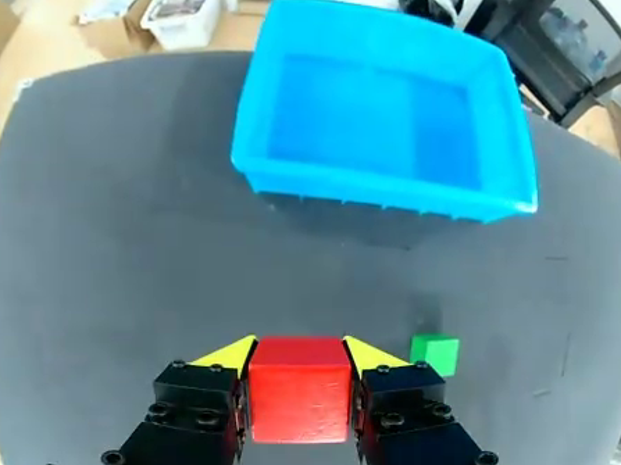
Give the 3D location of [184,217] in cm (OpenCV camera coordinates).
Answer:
(-10.4, -1.2, 22.6)

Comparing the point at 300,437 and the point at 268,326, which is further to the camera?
the point at 268,326

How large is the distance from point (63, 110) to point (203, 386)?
1.161 feet

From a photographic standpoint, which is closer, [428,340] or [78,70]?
[428,340]

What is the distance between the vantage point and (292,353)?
9.9cm

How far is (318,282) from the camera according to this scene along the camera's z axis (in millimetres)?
228

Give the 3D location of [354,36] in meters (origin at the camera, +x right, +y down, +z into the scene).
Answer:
(0.043, -0.181, 0.226)

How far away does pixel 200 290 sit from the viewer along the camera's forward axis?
0.716ft

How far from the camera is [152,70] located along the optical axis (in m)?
0.247

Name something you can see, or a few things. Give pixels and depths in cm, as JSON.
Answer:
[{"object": "red cube", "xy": [300, 393], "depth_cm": 8.9}]

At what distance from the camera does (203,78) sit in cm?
24.9

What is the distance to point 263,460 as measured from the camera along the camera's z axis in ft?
0.657

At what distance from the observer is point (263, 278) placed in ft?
0.736

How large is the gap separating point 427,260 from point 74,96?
16.44 inches

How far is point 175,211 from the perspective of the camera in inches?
8.89

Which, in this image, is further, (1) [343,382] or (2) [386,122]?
(2) [386,122]

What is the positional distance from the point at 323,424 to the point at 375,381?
29 millimetres

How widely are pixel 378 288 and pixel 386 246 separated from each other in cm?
3.5
